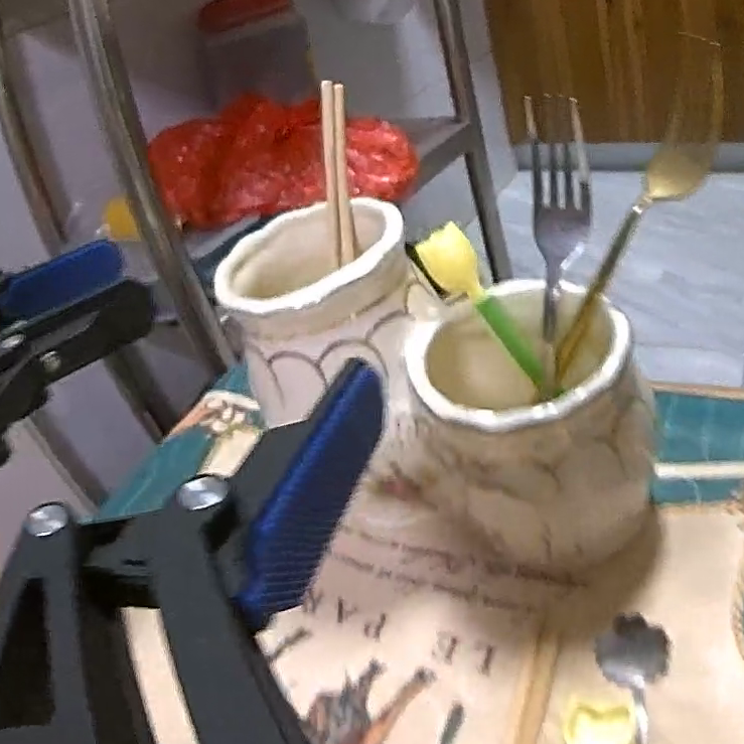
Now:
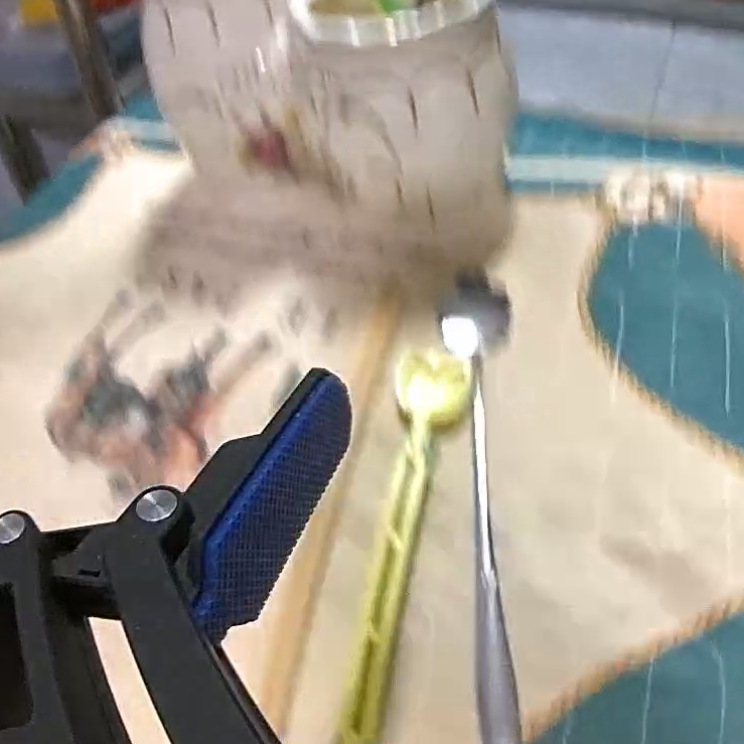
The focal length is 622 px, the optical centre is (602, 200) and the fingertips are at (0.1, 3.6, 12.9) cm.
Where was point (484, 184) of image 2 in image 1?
[631, 514]
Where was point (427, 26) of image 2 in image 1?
[563, 404]
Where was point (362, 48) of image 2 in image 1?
[496, 429]
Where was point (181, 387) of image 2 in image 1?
[340, 713]
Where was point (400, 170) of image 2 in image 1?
[546, 529]
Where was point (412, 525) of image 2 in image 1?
out of view
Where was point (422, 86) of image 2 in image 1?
[562, 453]
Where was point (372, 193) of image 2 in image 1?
[519, 547]
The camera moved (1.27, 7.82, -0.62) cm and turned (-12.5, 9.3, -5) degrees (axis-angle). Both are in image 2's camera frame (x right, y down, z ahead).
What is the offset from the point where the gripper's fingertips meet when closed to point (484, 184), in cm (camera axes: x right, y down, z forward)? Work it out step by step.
Match in image 1: (631, 514)
Lens distortion: too large to triangulate
Depth ~ 24.8 cm
Right of the camera = (x - centre x) * depth / focal length = (484 - 602) * 24.8 / 622 = -4.7 cm
Down from the camera = (y - centre y) * depth / focal length = (184 - 200) * 24.8 / 622 = -0.6 cm
Offset = (right, down, depth) - fingertips = (-4.7, -0.6, 24.8) - (0.1, 3.6, 12.9) = (-4.8, -4.2, 11.9) cm
Between the fingers? no
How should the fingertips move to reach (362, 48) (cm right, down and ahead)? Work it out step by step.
Match in image 1: (496, 429)
Lens distortion: too large to triangulate
Depth ~ 19.2 cm
Right of the camera ~ -8.0 cm
Down from the camera ~ -5.0 cm
Offset = (right, down, depth) - fingertips = (-8.0, -5.0, 19.2) - (0.1, 3.6, 12.9) = (-8.1, -8.6, 6.3) cm
Between the fingers? no
